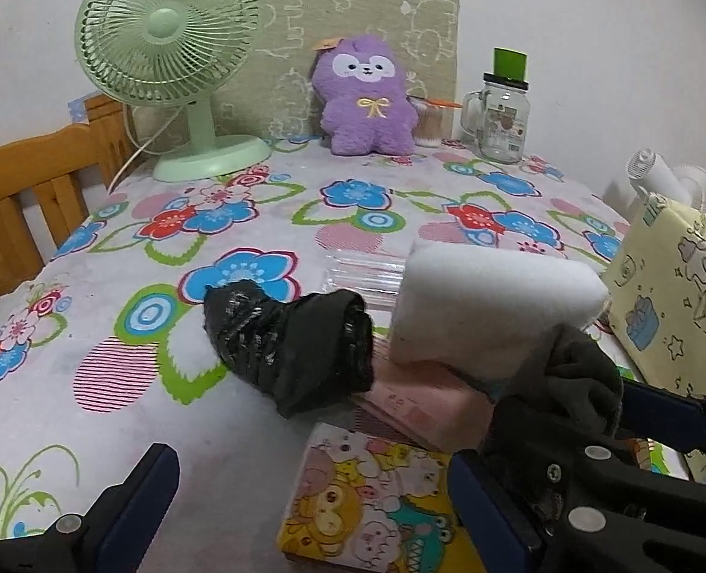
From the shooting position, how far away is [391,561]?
0.091m

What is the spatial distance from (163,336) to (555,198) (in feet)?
1.533

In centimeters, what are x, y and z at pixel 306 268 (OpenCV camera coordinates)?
(-3.3, -1.3, 26.0)

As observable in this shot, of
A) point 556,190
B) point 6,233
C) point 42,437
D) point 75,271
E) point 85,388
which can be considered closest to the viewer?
point 42,437

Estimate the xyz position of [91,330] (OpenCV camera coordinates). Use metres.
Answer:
(-0.173, 0.023, 0.202)

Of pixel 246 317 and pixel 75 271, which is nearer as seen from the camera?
pixel 246 317

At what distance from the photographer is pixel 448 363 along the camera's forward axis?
0.170 m

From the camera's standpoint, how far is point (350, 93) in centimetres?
47.1

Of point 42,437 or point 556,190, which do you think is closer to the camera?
point 42,437

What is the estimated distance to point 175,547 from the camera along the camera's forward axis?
0.340ft

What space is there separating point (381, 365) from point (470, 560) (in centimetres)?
10.1

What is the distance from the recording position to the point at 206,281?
245 mm

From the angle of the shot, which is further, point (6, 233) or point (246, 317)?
point (6, 233)

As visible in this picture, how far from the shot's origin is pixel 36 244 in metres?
0.576

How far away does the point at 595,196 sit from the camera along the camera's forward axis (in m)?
0.477

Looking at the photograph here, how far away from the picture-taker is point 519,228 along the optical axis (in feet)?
1.101

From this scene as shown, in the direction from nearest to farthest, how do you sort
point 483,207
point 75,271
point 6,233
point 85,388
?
1. point 85,388
2. point 75,271
3. point 483,207
4. point 6,233

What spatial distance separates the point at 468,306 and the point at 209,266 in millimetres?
210

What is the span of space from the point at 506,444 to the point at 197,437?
0.129m

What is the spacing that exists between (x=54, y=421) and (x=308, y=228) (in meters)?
0.239

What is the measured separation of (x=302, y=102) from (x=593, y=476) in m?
0.636

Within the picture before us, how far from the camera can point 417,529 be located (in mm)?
99

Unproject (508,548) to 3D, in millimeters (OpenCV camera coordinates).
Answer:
(36, 53, 59)
